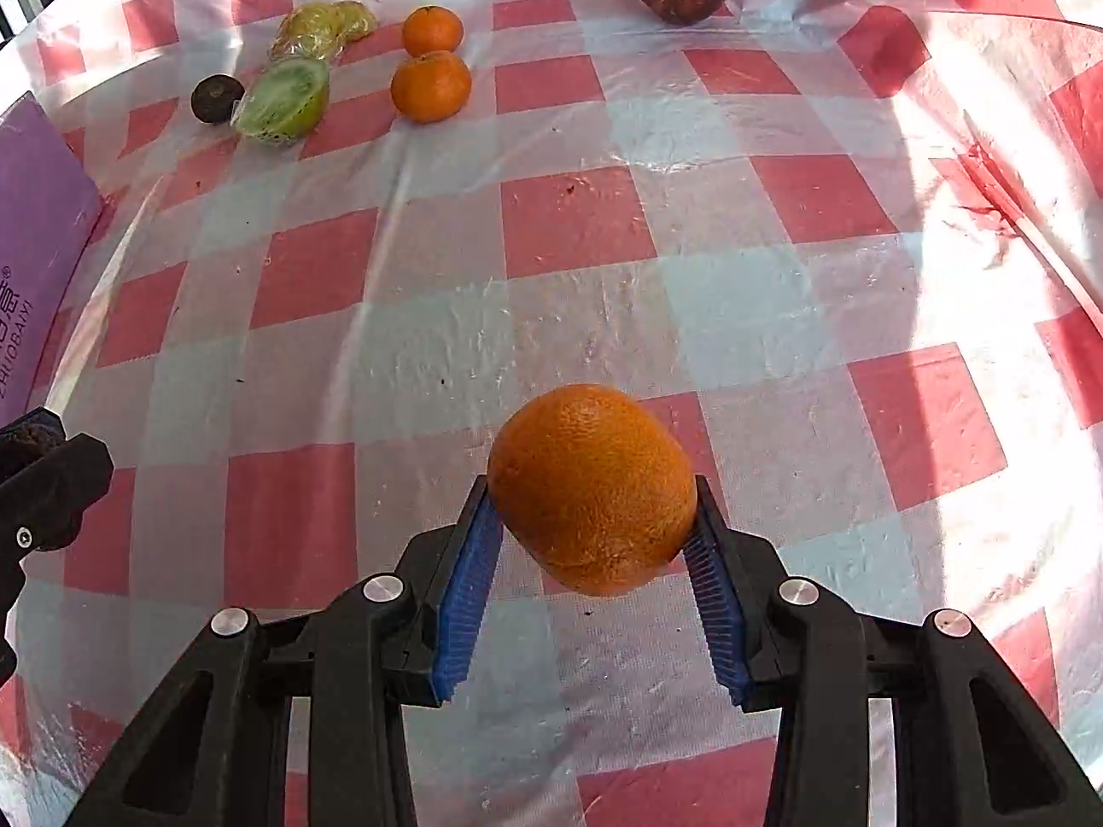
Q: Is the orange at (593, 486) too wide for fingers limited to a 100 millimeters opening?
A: No
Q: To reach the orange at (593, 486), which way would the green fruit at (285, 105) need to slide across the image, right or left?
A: Right
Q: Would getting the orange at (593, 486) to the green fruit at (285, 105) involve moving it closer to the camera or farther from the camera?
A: Farther
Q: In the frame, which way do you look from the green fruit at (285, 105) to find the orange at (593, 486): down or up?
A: Down
